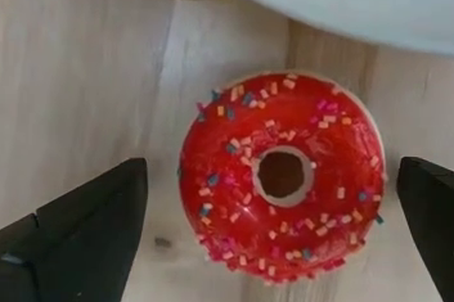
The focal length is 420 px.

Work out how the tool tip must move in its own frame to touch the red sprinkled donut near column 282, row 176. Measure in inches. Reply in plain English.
To get to the red sprinkled donut near column 282, row 176: 0.0 inches left, 0.2 inches up and 0.2 inches back.
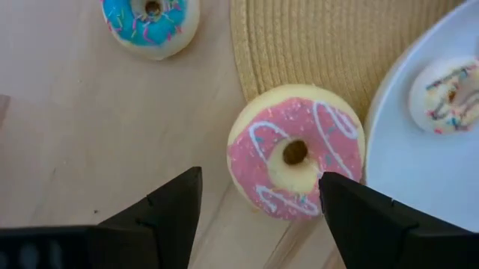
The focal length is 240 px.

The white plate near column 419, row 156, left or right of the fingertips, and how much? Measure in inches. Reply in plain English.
Approximately 4.3 inches right.
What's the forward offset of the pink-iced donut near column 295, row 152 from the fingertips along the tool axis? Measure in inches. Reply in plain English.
Approx. 1.7 inches.
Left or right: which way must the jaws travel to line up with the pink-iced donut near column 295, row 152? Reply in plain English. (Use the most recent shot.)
For the pink-iced donut near column 295, row 152, it's right.
